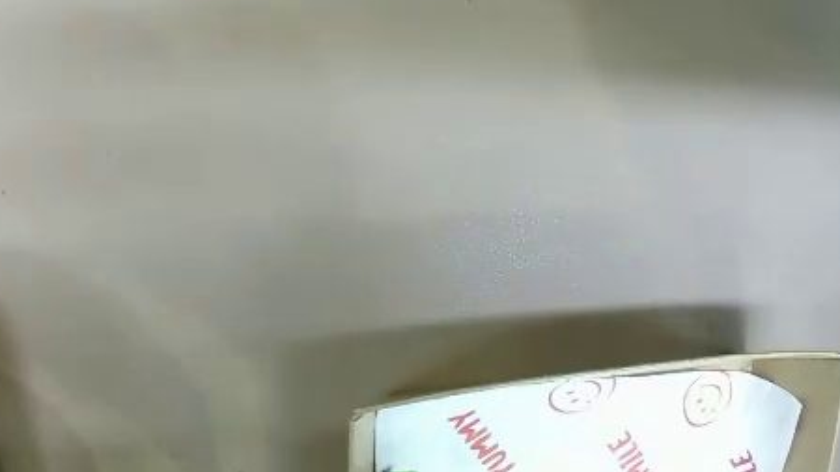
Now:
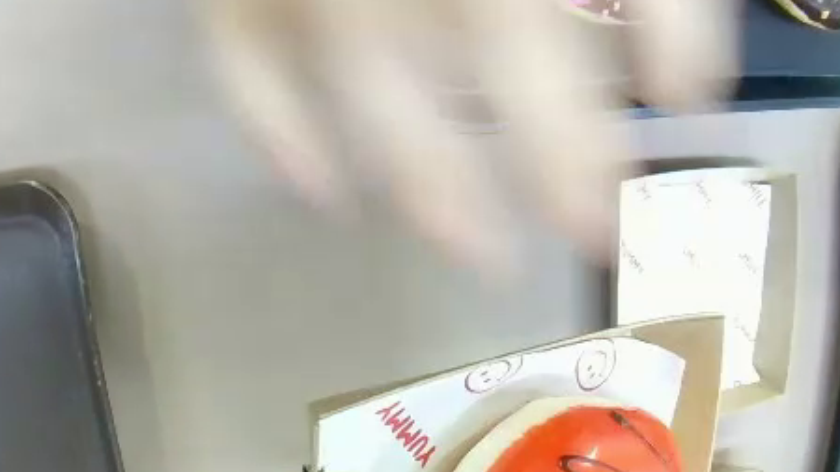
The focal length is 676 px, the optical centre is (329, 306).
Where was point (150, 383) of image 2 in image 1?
out of view
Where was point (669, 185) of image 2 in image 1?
out of view
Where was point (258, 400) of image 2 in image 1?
out of view
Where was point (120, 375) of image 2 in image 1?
out of view
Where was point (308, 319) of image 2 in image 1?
out of view
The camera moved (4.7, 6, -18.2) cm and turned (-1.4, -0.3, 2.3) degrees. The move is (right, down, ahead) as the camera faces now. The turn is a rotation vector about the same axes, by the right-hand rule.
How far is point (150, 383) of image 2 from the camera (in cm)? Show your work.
In image 1: out of view, so can't triangulate
Estimated depth ≈ 36.3 cm
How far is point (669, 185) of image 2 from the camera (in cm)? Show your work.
In image 1: out of view, so can't triangulate
Estimated depth ≈ 35.4 cm
